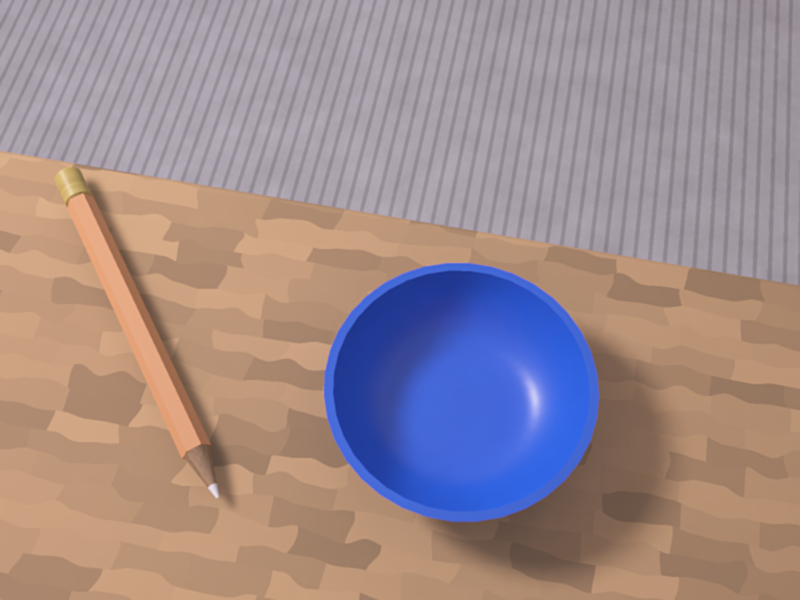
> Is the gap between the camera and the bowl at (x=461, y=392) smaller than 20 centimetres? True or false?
false
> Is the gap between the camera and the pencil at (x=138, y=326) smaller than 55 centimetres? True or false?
true
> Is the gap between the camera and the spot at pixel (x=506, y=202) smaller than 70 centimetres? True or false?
false
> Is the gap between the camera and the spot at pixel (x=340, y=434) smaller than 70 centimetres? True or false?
true
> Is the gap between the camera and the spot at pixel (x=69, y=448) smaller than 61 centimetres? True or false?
true
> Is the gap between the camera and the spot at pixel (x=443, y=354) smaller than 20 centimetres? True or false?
false
